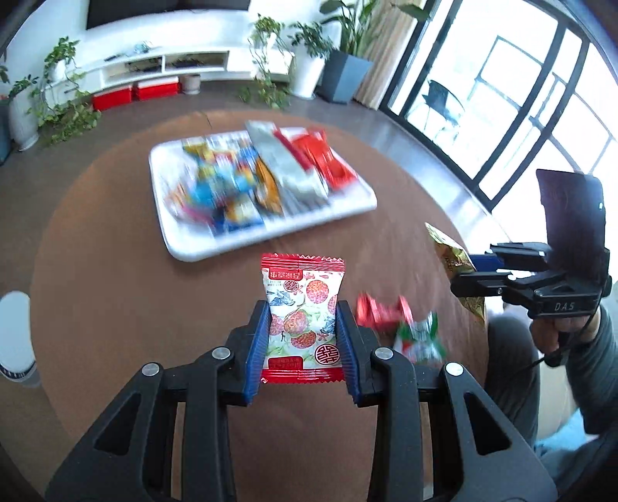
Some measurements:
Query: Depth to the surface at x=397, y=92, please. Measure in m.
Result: About 2.260 metres.
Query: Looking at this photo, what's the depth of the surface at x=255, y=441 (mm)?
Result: About 157 millimetres.
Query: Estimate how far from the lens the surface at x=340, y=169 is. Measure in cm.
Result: About 34.8 centimetres.
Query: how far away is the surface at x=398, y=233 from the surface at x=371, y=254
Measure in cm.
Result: About 8.6 centimetres.
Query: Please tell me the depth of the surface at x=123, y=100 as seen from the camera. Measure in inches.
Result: About 48.5 inches.
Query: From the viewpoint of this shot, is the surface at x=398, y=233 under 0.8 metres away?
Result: Yep.
